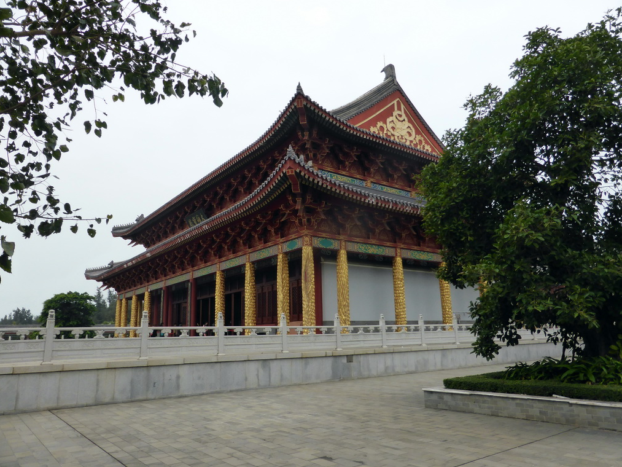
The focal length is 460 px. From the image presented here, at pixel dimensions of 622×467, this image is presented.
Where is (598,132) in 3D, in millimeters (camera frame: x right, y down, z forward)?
(4657, -1638, 7513)

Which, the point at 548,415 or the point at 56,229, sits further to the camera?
the point at 548,415

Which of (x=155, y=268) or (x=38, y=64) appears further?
(x=155, y=268)

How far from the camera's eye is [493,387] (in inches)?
314

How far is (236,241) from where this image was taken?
19510 mm

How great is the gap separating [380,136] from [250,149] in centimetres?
558

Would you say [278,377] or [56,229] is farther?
[278,377]

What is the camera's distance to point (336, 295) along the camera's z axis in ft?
55.8

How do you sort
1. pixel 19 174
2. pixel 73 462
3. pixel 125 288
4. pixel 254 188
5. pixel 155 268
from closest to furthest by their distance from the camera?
pixel 19 174, pixel 73 462, pixel 254 188, pixel 155 268, pixel 125 288

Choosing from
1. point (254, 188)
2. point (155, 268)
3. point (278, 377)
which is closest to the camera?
point (278, 377)

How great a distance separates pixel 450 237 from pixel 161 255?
64.2ft

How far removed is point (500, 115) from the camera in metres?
8.72

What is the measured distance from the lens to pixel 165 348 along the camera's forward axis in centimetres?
1127

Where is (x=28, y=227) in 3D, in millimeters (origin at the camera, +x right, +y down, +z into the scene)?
(-2704, -62, 4428)

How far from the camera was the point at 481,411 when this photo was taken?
7807 millimetres

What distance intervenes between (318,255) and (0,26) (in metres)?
13.8

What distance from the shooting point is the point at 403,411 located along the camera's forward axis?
827 centimetres

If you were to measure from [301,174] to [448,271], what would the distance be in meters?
6.02

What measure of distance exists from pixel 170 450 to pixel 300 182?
32.1ft

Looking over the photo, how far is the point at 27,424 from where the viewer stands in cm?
790

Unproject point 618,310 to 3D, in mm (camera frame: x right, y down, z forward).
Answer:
(4901, 1220, 7408)

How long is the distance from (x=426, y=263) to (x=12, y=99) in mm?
17427

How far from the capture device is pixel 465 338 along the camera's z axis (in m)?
17.5
